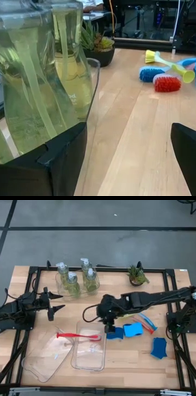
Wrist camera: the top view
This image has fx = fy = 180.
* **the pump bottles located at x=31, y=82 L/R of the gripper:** Left
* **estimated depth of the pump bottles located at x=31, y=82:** 16.0 centimeters
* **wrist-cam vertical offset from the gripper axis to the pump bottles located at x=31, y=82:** 1.6 centimeters up
